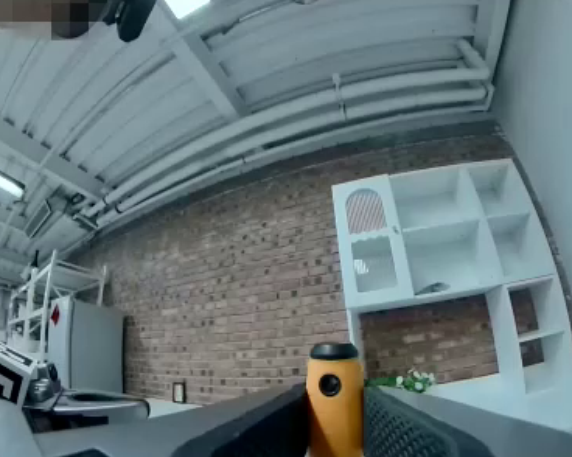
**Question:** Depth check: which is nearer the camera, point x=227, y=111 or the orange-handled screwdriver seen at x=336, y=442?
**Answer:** The orange-handled screwdriver seen at x=336, y=442.

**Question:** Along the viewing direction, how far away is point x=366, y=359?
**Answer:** Around 107.1 cm.

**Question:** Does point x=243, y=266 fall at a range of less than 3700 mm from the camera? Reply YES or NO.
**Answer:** YES.

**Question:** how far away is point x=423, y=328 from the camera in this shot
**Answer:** Around 101.3 cm.

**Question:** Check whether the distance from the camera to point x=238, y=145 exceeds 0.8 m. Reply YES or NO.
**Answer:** YES.

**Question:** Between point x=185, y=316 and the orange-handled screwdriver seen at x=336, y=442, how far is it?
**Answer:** Around 190.5 cm.

